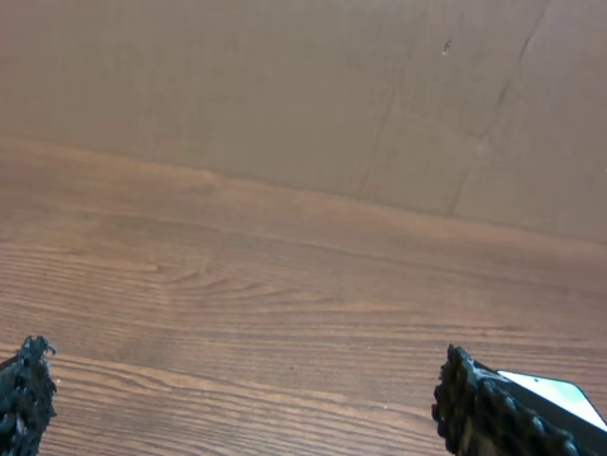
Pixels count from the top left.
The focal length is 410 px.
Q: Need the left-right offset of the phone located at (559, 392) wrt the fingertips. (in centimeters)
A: right: 25.8
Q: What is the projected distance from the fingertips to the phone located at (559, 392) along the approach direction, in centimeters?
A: 17.4
